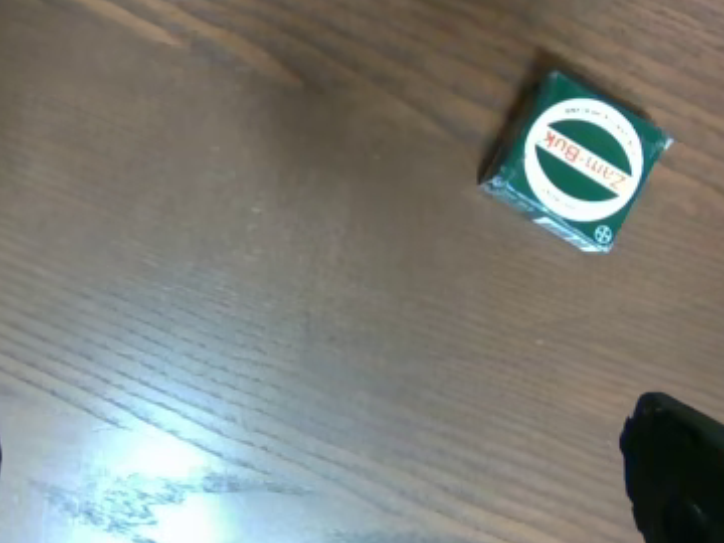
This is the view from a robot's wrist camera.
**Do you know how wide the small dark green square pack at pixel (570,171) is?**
Roughly 0.064 meters

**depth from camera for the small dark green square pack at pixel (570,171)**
Roughly 0.298 meters

